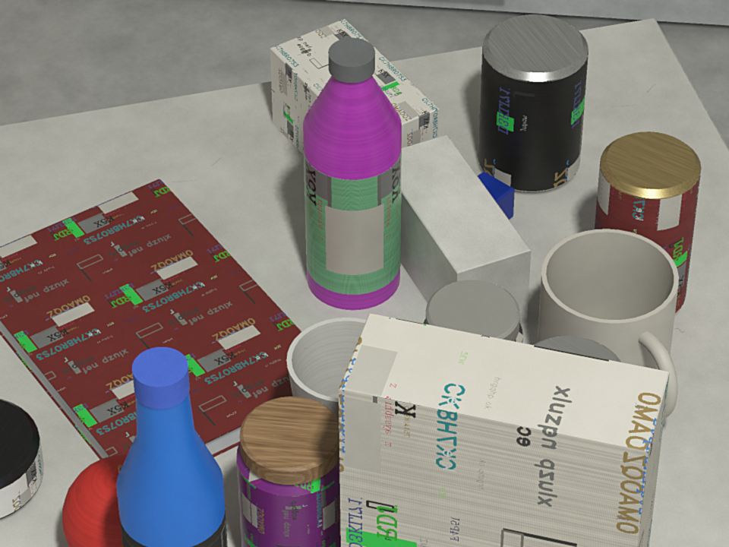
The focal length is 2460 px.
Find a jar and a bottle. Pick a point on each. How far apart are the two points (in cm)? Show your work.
Jar: pixel (289, 475), depth ≈ 142.0 cm
Bottle: pixel (352, 184), depth ≈ 160.1 cm
Difference in the image plane ≈ 17.8 cm
Depth difference = 160.1 − 142.0 = 18.1 cm
Distance = √(difference in the image plane² + depth difference²) = √(17.8² + 18.1²) = 25.4 cm
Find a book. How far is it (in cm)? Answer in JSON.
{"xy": [134, 304], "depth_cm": 166.0}
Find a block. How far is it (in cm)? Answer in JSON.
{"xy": [456, 226], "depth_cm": 164.2}
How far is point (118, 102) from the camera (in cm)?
301.3
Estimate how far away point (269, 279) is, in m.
1.703
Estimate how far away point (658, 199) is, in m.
1.586
